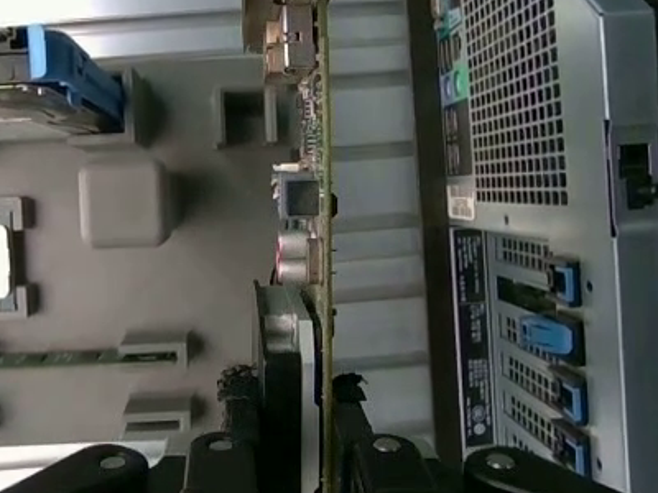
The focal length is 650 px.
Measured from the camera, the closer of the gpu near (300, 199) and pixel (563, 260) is the gpu near (300, 199).
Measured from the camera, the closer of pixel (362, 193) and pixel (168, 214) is pixel (168, 214).
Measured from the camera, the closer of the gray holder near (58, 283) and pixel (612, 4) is pixel (612, 4).
